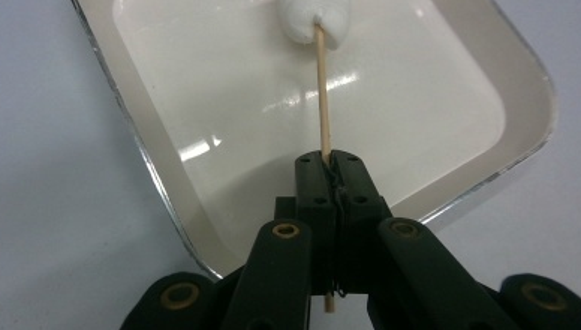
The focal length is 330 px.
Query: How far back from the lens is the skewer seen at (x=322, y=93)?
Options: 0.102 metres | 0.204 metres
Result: 0.102 metres
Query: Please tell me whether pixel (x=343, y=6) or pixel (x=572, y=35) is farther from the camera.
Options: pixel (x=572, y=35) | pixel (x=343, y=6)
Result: pixel (x=572, y=35)
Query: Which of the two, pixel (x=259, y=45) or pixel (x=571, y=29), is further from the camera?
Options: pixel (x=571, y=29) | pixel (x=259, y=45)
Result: pixel (x=571, y=29)
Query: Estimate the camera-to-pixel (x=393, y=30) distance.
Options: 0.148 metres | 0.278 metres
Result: 0.148 metres
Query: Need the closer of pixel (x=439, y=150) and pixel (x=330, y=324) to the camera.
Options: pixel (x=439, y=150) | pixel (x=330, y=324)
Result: pixel (x=330, y=324)
